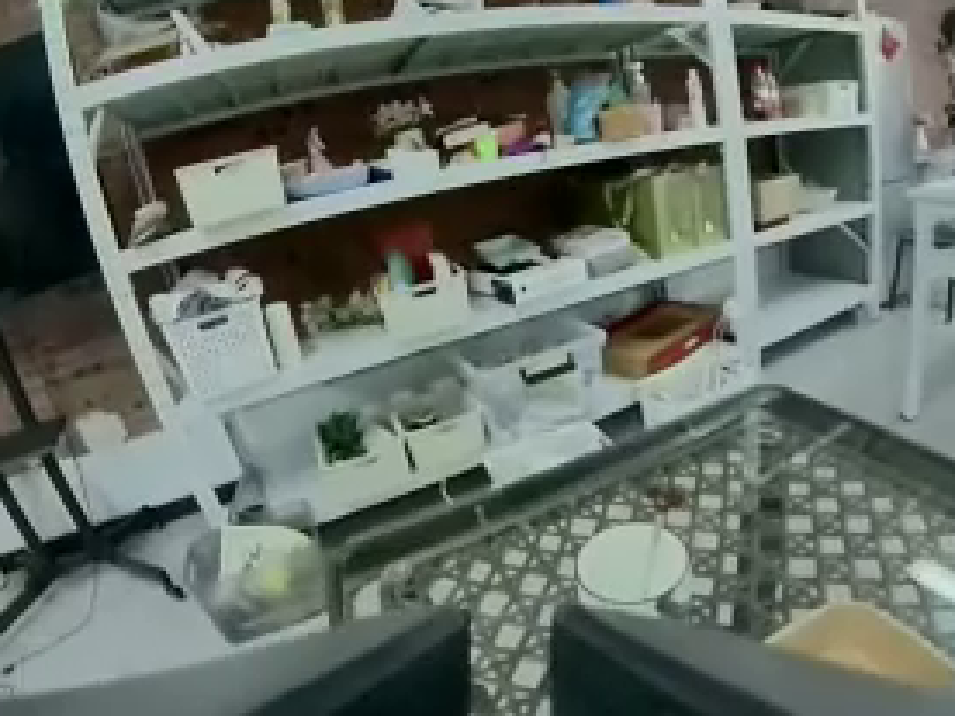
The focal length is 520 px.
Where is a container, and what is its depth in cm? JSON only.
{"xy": [866, 648], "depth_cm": 28.3}
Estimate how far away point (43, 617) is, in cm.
135.3
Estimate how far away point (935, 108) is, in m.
3.199
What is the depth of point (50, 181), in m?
1.136
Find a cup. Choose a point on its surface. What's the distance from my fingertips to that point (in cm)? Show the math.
Where the fingertips would meet: pixel (470, 597), depth ≈ 10.7 cm
Cup: pixel (631, 565), depth ≈ 33.9 cm
Forward = object depth - fingertip depth = 33.9 - 10.7 = 23.2 cm
Right of the fingertips ≈ 9.5 cm
Down from the fingertips ≈ 9.4 cm
Distance = √(forward² + right² + down²) = √(23.2² + 9.5² + 9.4²) = 26.8 cm
